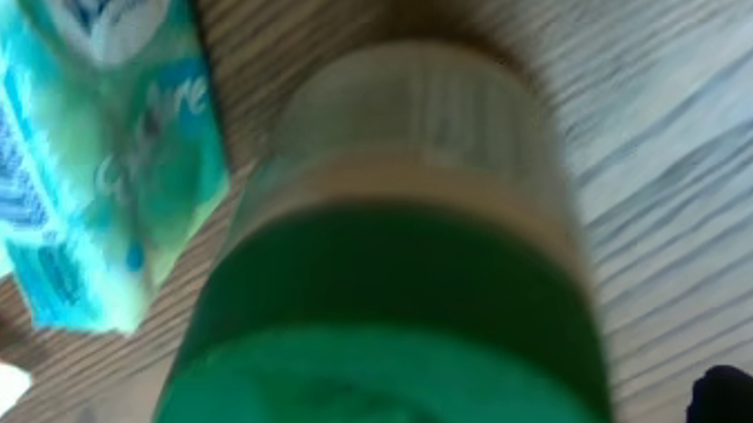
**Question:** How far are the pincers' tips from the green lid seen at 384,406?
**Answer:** 0.010 m

